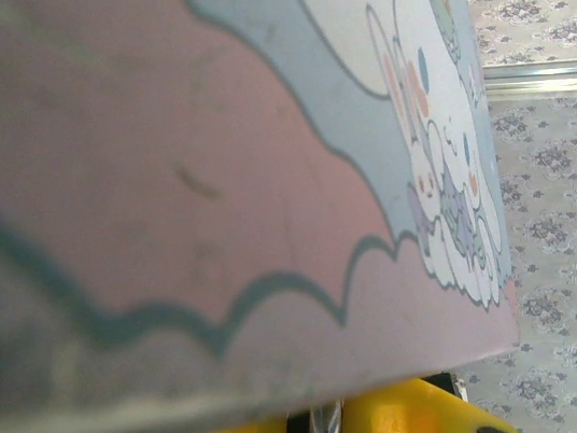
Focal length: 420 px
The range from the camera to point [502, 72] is 679 mm.
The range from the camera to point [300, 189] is 62 mm.
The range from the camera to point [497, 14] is 570 mm.
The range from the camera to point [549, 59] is 641 mm.
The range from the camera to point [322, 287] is 61 mm.
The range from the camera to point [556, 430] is 544 mm.
